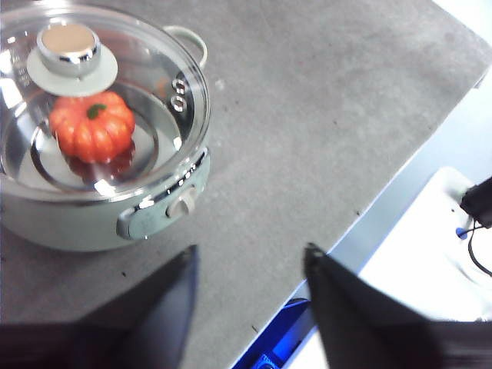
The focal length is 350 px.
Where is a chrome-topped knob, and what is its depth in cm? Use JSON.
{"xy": [69, 48], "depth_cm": 28.4}
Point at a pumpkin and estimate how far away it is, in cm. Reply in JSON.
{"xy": [93, 127], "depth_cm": 35.9}
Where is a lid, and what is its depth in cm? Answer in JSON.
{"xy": [104, 99], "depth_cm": 37.5}
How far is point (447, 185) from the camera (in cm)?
55.3
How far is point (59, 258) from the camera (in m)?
0.387
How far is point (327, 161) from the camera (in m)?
0.529
